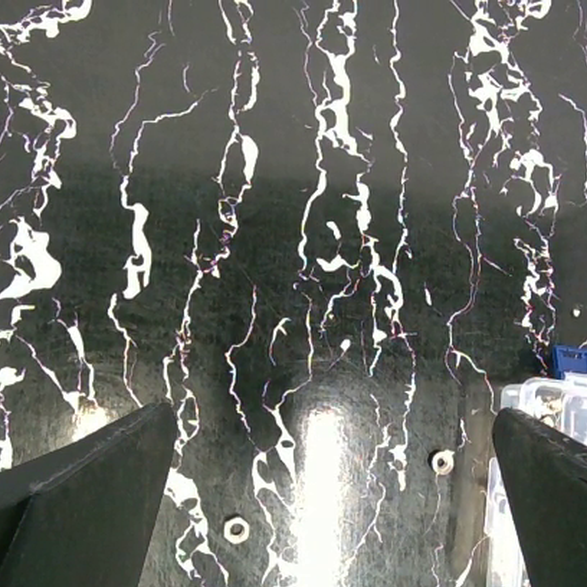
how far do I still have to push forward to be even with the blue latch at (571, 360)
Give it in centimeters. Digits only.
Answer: 13.3
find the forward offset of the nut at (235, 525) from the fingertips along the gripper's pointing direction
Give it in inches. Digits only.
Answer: 1.7
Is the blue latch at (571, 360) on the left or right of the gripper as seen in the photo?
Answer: right
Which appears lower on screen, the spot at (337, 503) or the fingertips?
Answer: the spot at (337, 503)
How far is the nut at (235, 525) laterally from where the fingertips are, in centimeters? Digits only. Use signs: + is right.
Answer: -5.7
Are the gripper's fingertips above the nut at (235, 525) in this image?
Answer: yes
